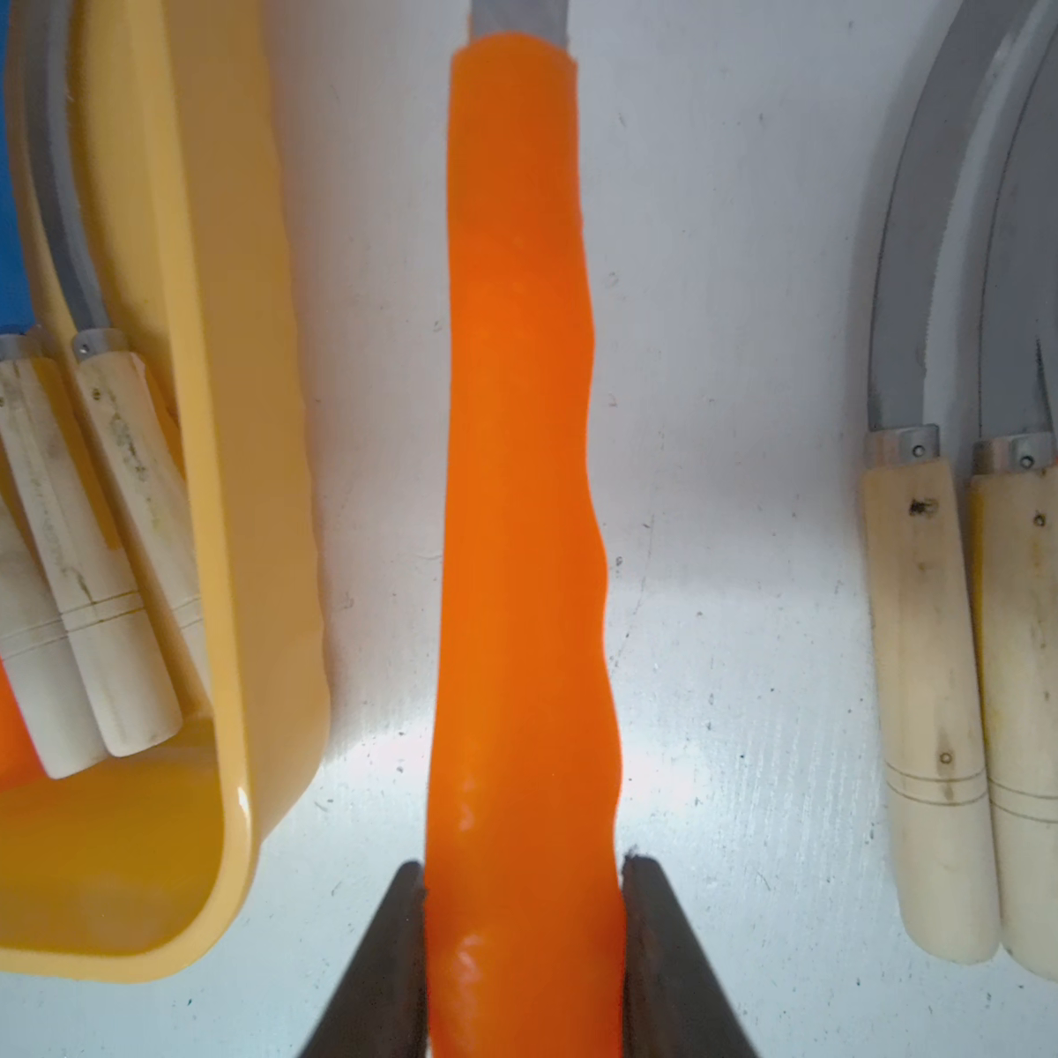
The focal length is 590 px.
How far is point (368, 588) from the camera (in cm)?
18.9
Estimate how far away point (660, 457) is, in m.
0.166
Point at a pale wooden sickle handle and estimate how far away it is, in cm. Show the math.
Location: (914, 553)
Opposite edges: (906, 466), (952, 960)
Size in the image = sqrt((952 - 906)^2 + (960 - 466)^2) = 496 px
True size: about 11.9 cm
Distance = focal length * true size / size in the image = 590 * 11.9 / 496 = 14.2 cm
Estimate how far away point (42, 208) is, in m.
0.183
